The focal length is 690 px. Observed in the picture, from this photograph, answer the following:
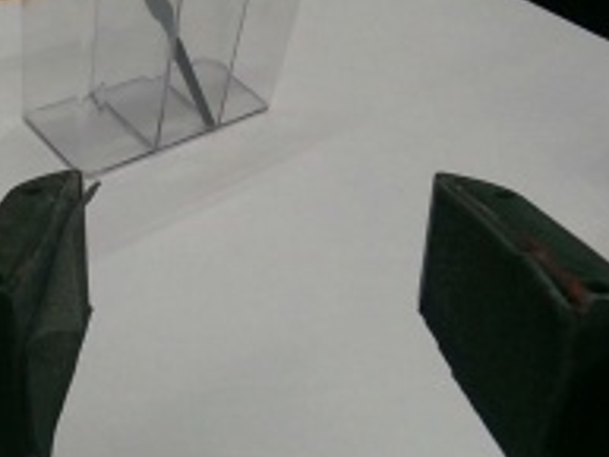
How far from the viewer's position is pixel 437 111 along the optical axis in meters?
0.43

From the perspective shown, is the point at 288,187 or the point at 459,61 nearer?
the point at 288,187

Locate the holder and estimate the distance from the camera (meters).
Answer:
[162,26], 0.277 meters

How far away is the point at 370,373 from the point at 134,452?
0.319 ft

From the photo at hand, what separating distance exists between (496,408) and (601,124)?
16.68 inches

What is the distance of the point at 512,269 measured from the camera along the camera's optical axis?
84 mm

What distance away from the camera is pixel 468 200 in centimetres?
9.5

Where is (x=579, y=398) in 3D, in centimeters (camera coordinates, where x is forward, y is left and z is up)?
(7.8, -2.8, -1.8)

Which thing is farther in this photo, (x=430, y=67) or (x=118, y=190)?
(x=430, y=67)

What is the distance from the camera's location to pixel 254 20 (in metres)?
0.32

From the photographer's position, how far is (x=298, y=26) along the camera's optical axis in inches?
18.51

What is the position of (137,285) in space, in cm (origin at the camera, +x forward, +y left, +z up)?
(27.0, 6.7, -2.3)

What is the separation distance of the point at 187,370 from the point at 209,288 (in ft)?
0.14

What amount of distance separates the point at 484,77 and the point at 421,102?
0.232ft

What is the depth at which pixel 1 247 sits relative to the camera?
0.245 ft

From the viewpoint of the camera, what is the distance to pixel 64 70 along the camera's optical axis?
278 millimetres

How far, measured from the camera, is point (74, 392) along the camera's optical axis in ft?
0.75

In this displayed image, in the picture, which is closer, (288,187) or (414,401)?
(414,401)
